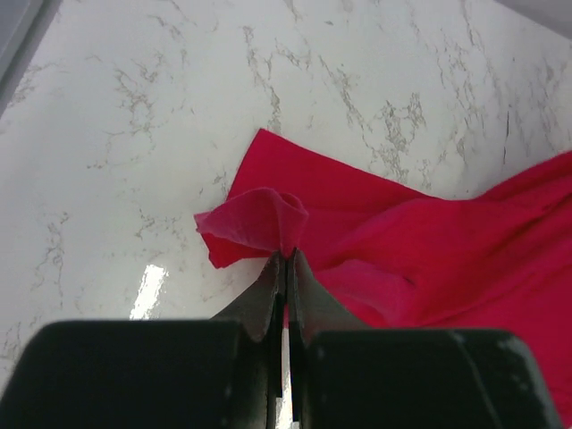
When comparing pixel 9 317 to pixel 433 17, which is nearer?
pixel 9 317

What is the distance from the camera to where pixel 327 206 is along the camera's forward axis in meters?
0.400

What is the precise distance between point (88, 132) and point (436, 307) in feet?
1.360

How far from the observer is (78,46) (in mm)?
370

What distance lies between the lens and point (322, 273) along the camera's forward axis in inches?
13.88

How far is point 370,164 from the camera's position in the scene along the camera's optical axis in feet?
1.426

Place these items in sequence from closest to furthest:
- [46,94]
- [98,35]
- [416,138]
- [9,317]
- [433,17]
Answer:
1. [9,317]
2. [46,94]
3. [98,35]
4. [416,138]
5. [433,17]

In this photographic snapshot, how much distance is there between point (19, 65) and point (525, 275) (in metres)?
0.585

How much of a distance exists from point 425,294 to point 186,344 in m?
0.391

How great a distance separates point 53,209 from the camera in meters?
0.336

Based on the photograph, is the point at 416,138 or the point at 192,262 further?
the point at 416,138

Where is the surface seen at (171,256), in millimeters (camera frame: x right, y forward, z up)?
(-122, 356, -42)

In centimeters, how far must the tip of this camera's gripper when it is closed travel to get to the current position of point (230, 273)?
23.1

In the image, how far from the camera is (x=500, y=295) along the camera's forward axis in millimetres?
388

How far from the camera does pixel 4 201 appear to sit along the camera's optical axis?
326mm

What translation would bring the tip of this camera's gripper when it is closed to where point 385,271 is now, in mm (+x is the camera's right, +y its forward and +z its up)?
(103, 224, -40)

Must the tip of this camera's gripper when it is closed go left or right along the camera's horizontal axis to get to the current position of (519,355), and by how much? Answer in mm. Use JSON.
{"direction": "right", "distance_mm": 23}

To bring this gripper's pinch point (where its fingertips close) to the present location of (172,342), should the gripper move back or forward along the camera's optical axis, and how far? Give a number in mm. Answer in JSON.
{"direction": "back", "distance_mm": 117}

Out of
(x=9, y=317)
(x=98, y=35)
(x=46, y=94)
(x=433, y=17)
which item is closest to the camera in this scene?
(x=9, y=317)

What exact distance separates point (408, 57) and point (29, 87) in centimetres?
45.7

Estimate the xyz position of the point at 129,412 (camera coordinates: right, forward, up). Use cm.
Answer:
(-1.3, 2.9, -1.6)

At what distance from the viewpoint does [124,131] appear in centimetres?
36.6

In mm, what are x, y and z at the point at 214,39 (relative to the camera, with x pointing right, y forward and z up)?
(-91, 412, 209)

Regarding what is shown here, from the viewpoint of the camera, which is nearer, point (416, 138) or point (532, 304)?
point (532, 304)

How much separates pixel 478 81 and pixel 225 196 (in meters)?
0.408

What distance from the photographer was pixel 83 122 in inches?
14.07

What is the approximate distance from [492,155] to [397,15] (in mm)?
239
